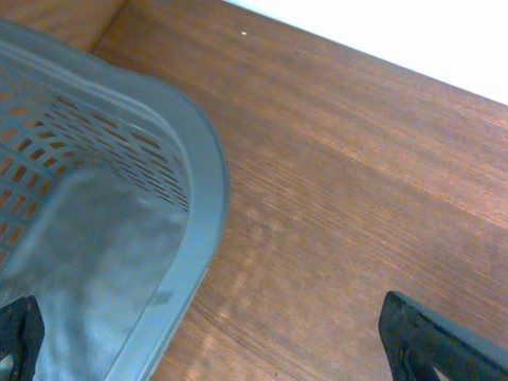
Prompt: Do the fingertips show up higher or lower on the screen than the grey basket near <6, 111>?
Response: Lower.

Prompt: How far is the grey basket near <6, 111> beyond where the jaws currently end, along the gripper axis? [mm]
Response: Approx. 259mm.

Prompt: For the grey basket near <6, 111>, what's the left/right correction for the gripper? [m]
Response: 0.201m left.

